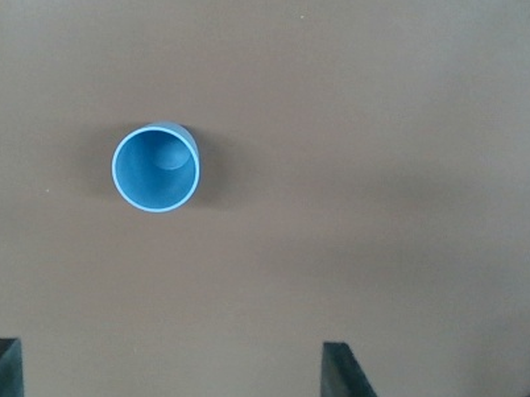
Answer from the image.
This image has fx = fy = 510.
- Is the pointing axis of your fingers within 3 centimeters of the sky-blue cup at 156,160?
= No.
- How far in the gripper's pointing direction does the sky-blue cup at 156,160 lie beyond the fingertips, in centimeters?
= 40.3
